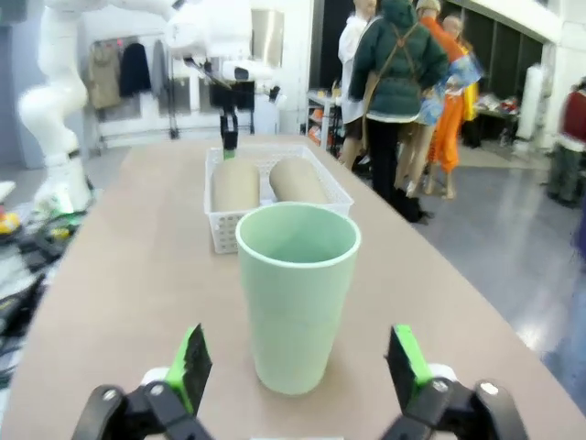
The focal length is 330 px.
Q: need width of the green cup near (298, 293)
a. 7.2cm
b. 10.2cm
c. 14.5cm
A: a
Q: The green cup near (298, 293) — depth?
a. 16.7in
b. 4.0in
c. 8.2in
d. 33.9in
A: c
